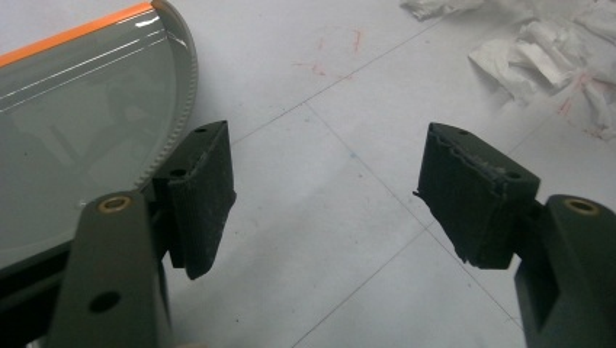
point 63,319 distance from lens (millimeters)	50
distance point 289,15 to point 368,241 (millimeters)	157
point 294,15 depth from viewpoint (millimeters)	210
point 289,15 camera range (millimeters)	209
camera-to-point 352,224 distance (millimeters)	147
point 250,242 depth (millimeters)	141
point 214,73 depth estimate (millimeters)	185
point 368,241 distance from viewpoint (millimeters)	144
